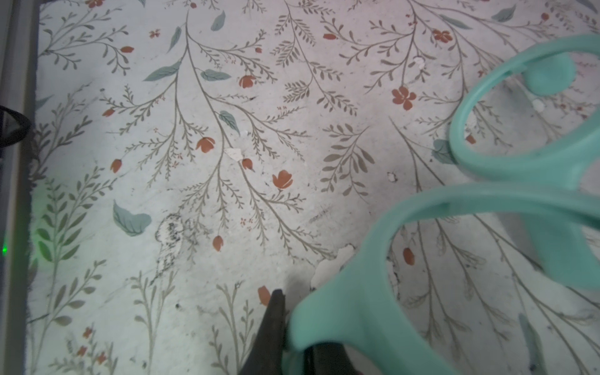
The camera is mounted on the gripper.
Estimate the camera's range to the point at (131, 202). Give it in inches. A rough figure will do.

5 inches

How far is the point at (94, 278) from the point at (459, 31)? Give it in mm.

303 millimetres

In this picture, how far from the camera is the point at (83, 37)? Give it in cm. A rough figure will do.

18 centimetres

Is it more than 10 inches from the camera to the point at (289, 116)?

no

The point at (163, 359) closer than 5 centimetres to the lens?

no

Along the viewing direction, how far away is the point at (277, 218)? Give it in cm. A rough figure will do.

12 centimetres

